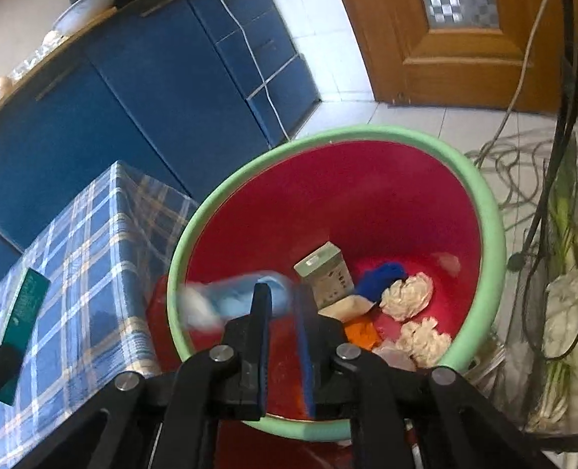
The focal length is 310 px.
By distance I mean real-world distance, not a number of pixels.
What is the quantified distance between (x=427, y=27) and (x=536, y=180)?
1.966ft

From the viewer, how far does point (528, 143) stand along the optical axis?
76.7cm

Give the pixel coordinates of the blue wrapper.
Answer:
[229,299]

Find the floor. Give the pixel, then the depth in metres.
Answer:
(515,164), 0.752 metres

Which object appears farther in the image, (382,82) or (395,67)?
(382,82)

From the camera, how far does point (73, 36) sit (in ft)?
1.64

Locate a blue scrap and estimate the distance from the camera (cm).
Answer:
[380,276], 38.8 cm

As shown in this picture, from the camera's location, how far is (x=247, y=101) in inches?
40.45

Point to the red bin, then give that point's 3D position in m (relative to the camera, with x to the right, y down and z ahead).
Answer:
(410, 204), at (0.119, -0.028, 0.285)

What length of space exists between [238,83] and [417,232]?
0.90 meters

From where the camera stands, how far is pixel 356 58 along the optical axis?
1.08 metres

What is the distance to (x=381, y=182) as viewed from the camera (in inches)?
11.12

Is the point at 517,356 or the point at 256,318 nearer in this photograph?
the point at 256,318

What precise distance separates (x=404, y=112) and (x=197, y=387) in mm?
1239

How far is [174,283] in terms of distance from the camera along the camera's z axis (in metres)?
0.24

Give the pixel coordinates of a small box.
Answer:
(325, 279)

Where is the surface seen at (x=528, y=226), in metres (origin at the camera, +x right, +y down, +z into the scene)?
(0.637, -0.008, 0.636)

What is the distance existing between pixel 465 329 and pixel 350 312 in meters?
0.24

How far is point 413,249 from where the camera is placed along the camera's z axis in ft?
1.17

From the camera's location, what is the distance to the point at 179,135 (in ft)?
2.80

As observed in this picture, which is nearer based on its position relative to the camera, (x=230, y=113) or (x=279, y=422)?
(x=279, y=422)

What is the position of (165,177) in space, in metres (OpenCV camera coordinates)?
(-0.367, -0.168, 0.854)
